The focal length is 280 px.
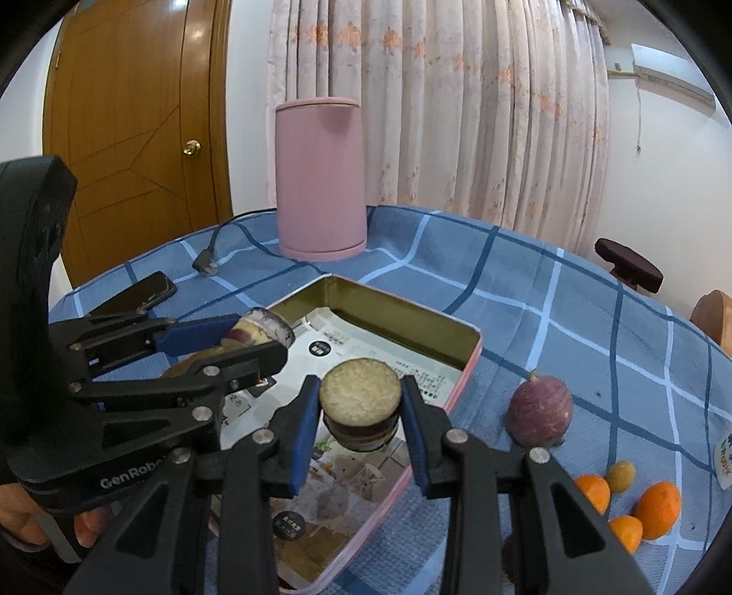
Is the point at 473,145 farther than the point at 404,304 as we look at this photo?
Yes

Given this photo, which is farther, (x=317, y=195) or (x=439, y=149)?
(x=439, y=149)

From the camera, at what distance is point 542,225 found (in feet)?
4.83

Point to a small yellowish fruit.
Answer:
(621, 475)

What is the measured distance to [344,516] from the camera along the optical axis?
123mm

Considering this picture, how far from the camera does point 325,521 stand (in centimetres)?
12.0

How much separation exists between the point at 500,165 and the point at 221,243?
1276 mm

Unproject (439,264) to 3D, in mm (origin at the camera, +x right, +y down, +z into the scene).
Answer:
(112, -67, 370)

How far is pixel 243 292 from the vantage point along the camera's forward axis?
1.013 ft

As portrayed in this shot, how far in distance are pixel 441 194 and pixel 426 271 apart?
93.9 centimetres

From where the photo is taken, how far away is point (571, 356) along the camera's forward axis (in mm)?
223

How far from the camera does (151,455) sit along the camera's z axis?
5.8 cm

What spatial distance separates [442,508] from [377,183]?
1081mm

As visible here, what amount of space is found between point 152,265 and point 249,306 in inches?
8.45

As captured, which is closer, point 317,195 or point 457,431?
point 457,431

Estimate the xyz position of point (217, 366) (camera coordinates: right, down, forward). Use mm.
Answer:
(-61, 23, 109)

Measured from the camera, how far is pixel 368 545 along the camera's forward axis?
11.0cm

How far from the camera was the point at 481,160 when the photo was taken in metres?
1.11
